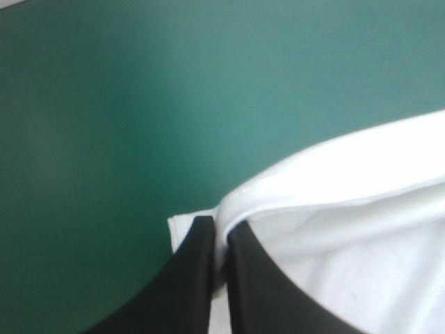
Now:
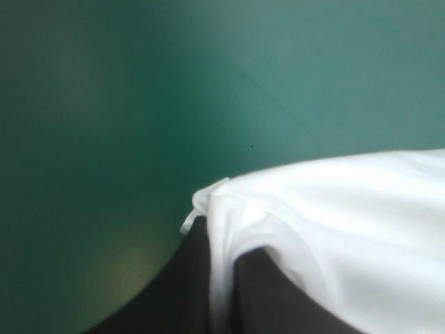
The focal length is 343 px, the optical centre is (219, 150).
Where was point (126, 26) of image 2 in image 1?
[54, 248]
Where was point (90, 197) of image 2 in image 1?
out of view
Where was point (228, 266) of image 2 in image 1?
moved
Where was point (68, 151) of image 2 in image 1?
out of view
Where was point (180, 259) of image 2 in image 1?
on the gripper
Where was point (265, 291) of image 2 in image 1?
on the gripper
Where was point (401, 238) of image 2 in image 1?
out of view
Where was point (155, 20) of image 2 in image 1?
[89, 240]
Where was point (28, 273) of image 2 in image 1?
out of view
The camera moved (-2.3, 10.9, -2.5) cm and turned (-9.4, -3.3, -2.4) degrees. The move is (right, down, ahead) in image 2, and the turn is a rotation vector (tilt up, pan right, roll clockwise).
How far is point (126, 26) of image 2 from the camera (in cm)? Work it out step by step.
Match in image 1: (54, 248)
Lens distortion: small
With the camera's turn undone = (54, 248) rotated by (9.4, 3.3, 2.4) degrees = (80, 182)
Disparity in y = 182 - 26 = 156 px
Pixels from centre = 182 - 150 = 32 px
Depth = (focal length * move down - pixels from centre * move ahead) / disparity = (343 * 10.9 - 32 * (-2.5)) / 156 = (3738.7 - (-80)) / 156 = 3818.7 / 156 = 24.5 cm
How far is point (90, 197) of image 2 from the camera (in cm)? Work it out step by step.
Match in image 1: out of view, so can't triangulate
Estimated depth ~ 23.8 cm
